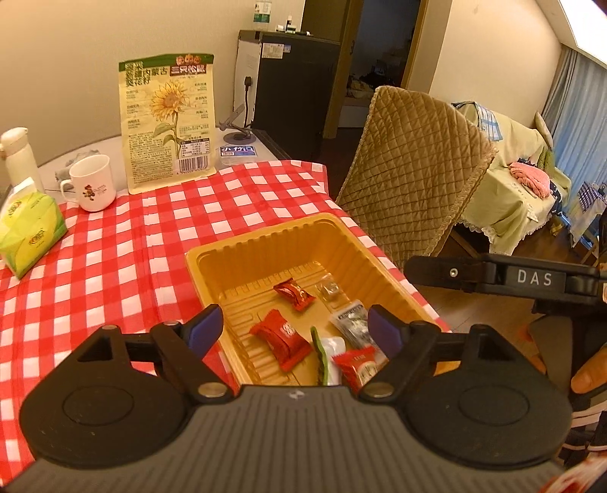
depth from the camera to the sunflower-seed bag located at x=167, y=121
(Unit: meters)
It's 0.472 meters away.
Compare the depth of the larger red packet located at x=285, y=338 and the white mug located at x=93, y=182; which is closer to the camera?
Pretty sure it's the larger red packet.
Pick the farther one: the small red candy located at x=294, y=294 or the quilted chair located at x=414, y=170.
The quilted chair is farther.
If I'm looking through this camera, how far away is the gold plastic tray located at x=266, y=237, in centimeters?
Roughly 36.1 centimeters.
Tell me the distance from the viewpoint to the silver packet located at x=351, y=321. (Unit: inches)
Approximately 13.0 inches.
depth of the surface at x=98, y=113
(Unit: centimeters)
I'd say 86.3 centimeters.
